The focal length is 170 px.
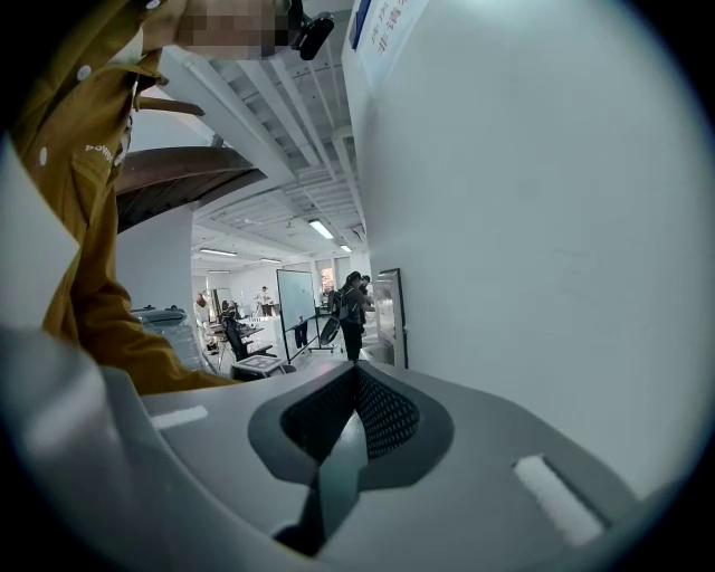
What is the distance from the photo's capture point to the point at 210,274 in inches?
133.90

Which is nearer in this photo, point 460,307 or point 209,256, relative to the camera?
point 460,307

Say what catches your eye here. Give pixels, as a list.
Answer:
- white door [535,245]

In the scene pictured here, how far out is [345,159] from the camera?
1295 mm

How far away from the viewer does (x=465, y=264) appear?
0.376 feet

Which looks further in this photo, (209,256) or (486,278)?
(209,256)

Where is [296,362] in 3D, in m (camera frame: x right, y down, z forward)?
(-1.108, 1.474, 2.790)

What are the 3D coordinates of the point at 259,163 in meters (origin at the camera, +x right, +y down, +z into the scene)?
(-0.913, -1.096, 1.256)

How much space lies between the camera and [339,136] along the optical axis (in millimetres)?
1029

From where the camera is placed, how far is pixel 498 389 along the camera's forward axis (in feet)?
0.277

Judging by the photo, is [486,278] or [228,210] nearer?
[486,278]

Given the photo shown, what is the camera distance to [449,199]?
11.9 cm

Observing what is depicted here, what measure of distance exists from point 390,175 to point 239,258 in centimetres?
418.8

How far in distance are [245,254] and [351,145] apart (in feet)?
11.315

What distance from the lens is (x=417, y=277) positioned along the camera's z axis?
0.599 feet

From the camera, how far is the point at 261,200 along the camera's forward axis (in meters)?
2.057

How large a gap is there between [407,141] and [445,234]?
0.402ft

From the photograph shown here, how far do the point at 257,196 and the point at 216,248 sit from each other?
226.6 cm
